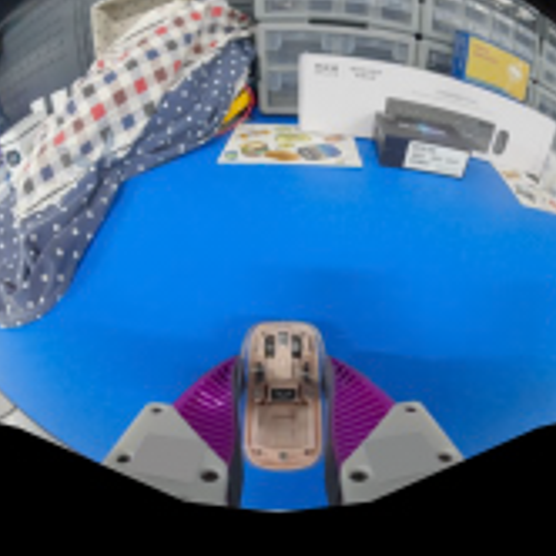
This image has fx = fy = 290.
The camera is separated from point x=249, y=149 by 0.426 metres.
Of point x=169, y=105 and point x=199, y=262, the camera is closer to point x=199, y=262.
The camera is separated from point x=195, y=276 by 0.272 metres.
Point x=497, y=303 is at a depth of 0.235 metres.
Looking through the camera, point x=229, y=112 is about 0.447 metres away.
